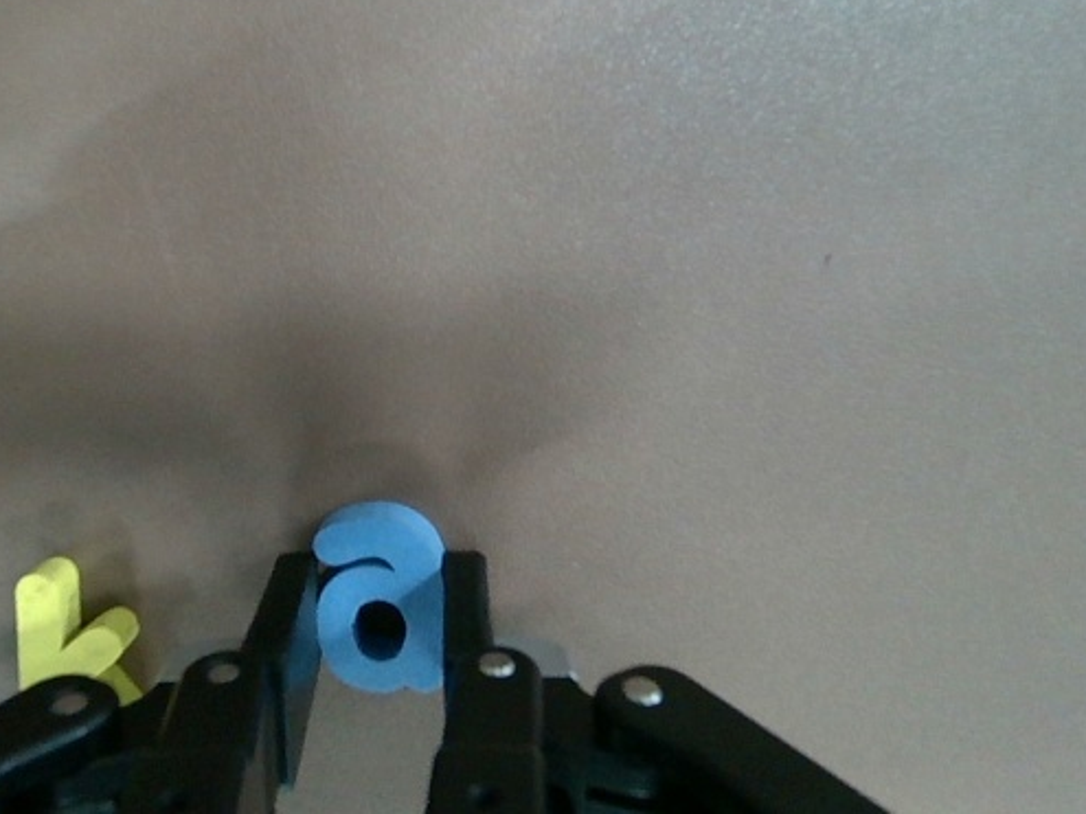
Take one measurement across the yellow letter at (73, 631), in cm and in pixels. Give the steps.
Physical size ≈ 2.2 cm
Opposite edges: (15, 634), (138, 628)
Size in pixels = sqrt((138 - 15)^2 + (634 - 628)^2) = 123 px
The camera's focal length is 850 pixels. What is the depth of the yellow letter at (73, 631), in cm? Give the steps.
Depth = focal length * physical size / size in pixels = 850 * 2.2 / 123 = 15.2 cm
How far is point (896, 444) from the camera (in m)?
0.15
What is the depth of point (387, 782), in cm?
16.3
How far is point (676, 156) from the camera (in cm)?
14.4
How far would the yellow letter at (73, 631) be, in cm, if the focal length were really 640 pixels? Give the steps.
Depth = focal length * physical size / size in pixels = 640 * 2.2 / 123 = 11.4 cm
